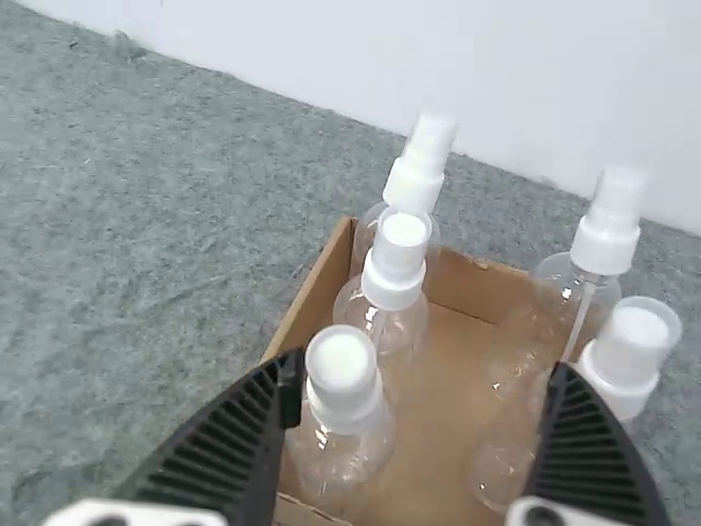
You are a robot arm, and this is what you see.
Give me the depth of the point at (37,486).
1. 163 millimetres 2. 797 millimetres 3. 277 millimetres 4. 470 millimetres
3

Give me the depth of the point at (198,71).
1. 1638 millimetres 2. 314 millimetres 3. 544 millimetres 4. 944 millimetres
3

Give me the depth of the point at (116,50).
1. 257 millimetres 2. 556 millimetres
2

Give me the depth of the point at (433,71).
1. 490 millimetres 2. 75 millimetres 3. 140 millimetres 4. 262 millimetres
1

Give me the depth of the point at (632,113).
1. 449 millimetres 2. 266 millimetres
1

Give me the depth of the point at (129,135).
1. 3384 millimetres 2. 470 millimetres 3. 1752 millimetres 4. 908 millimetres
2

